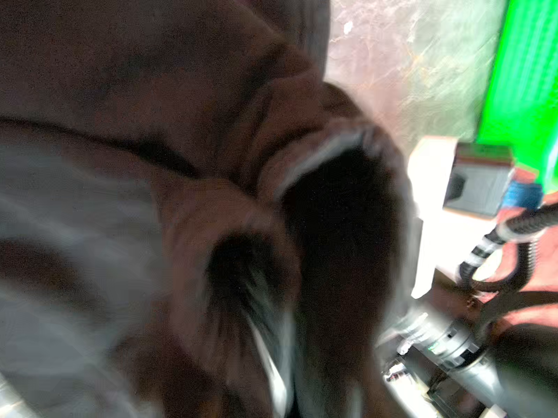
In camera coordinates, the spot at pixel (387, 29) has a depth of 8.2 in.
The estimated depth of the spot at pixel (422, 53) from the camera is 9.3 in.
The camera depth at the spot at pixel (334, 28) is 7.3 in.
Straight-line distance, the spot at pixel (422, 53) to the spot at pixel (95, 343): 14.2 in.
The spot at pixel (25, 212) lies at roughly 4.9 in from the camera.
The spot at pixel (260, 376) is at a depth of 2.9 in.
distance from the spot at pixel (25, 212) to the spot at pixel (30, 26) is roughly 3.1 in
